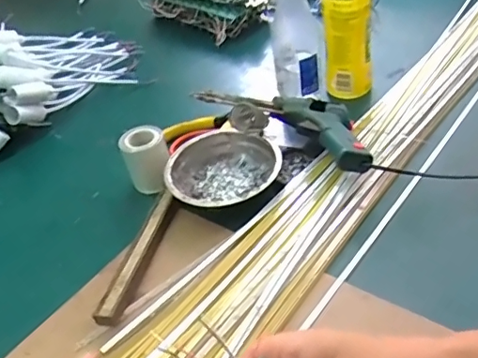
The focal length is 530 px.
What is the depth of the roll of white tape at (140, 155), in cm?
62.8
